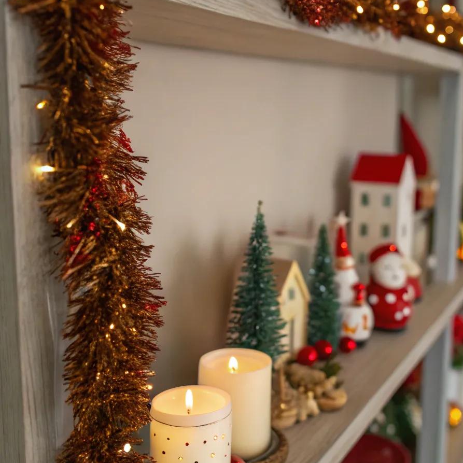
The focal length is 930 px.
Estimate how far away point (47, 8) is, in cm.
56.1
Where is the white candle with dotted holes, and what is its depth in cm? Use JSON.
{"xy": [192, 458], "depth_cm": 68.4}
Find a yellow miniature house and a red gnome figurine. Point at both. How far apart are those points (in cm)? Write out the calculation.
Yellow miniature house: at (292, 303), depth ≈ 90.7 cm
Red gnome figurine: at (388, 289), depth ≈ 104.2 cm
Offset across the image ≈ 11.1 cm
Depth offset = 104.2 - 90.7 = 13.5 cm
Straight-line distance = sqrt(offset across the image^2 + depth offset^2) = sqrt(11.1^2 + 13.5^2) = 17.5 cm
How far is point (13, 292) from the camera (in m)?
0.580
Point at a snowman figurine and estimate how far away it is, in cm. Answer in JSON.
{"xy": [344, 265], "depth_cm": 99.9}
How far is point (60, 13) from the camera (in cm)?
56.5
